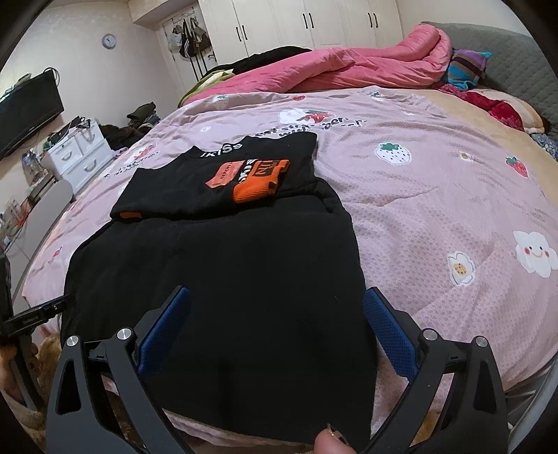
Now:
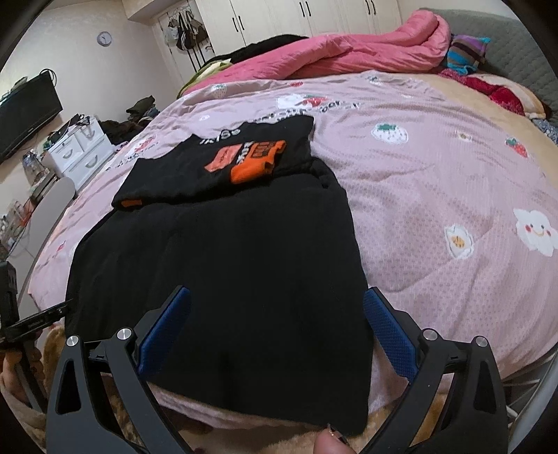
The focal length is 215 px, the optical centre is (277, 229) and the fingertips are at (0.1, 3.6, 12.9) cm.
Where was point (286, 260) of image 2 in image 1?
[291, 287]
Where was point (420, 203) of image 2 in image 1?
[424, 231]
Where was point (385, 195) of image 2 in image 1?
[390, 221]
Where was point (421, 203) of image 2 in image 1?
[425, 230]
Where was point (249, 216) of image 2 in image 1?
[253, 240]
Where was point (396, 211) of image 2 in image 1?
[401, 239]
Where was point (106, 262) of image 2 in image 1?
[104, 275]
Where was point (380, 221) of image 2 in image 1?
[385, 248]
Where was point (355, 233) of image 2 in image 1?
[360, 260]
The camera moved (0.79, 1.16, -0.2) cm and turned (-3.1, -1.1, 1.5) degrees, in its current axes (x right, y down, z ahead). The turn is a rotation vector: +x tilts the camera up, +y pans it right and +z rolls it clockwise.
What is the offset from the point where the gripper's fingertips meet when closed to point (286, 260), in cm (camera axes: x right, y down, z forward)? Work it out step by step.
Same point in image 1: (291, 287)
Lens distortion: too large to triangulate
Depth ≈ 15.7 cm
Right of the camera = (x − centre x) × depth ÷ focal length = (286 − 277) × 15.7 ÷ 215 = 0.7 cm
Down from the camera = (y − centre y) × depth ÷ focal length = (260 − 229) × 15.7 ÷ 215 = 2.3 cm
From the fingertips = (right, down, depth) − fingertips = (0.7, 2.3, 15.7) − (0.1, 3.6, 12.9) = (0.6, -1.3, 2.8) cm
Between the fingers? no
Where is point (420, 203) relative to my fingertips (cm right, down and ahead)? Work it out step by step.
Same point in image 1: (424, 231)
Lens distortion: too large to triangulate
Depth ≈ 14.5 cm
Right of the camera ≈ 11.6 cm
Down from the camera ≈ -2.1 cm
From the fingertips = (right, down, depth) − fingertips = (11.6, -2.1, 14.5) − (0.1, 3.6, 12.9) = (11.5, -5.7, 1.6) cm
Between the fingers? no
